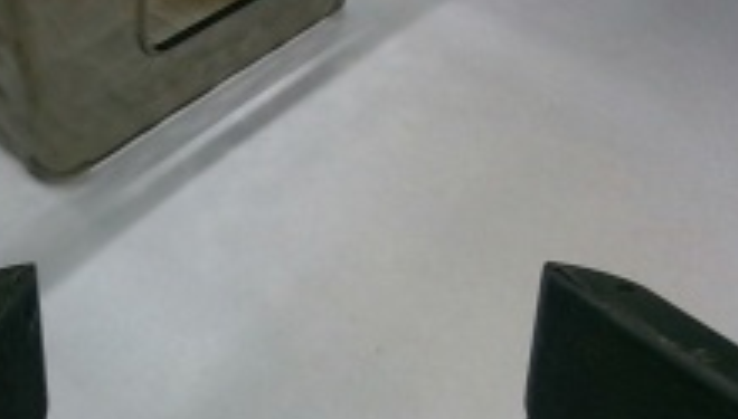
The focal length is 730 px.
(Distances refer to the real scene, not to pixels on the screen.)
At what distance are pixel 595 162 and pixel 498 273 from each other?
0.069 meters

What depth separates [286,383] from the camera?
181 millimetres

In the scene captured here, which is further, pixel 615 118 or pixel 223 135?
pixel 615 118

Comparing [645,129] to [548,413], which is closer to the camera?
[548,413]

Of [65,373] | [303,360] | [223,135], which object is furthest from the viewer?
[223,135]

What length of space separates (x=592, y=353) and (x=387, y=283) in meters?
0.120

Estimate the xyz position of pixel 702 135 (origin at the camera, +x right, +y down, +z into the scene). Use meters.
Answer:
(0.119, -0.026, 0.295)

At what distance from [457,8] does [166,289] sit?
18.6cm

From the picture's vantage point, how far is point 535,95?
28.8cm

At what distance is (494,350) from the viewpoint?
20.5 cm

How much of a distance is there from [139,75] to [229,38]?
41 mm

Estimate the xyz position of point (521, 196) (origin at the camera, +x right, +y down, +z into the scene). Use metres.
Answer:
(0.048, -0.004, 0.249)

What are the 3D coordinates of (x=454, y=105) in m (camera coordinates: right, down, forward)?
(0.029, -0.037, 0.273)

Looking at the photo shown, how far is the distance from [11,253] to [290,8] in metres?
0.129

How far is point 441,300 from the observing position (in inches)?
8.34

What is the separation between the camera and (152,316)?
0.183m

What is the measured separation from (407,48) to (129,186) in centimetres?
12.7

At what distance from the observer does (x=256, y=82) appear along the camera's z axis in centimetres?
25.5

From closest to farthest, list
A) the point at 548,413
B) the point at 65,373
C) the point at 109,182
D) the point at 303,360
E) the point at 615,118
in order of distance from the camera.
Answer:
the point at 548,413, the point at 65,373, the point at 303,360, the point at 109,182, the point at 615,118

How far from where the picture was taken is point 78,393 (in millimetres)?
164

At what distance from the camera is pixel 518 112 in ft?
0.913

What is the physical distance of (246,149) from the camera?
233 mm

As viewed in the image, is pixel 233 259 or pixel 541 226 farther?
pixel 541 226
